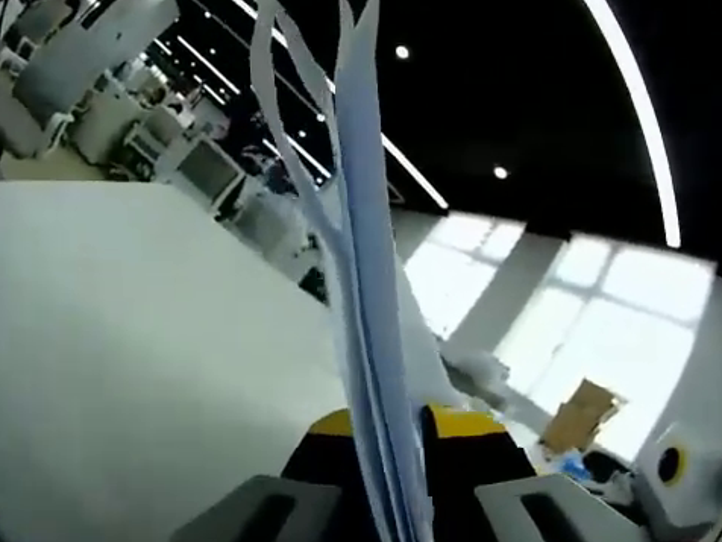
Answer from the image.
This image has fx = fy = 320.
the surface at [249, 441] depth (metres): 0.204
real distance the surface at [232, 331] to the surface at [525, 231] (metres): 3.851
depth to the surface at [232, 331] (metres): 0.368
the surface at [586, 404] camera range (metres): 1.242
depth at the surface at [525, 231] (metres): 3.511
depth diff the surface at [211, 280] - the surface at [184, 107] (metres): -2.603
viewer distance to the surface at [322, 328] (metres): 0.756
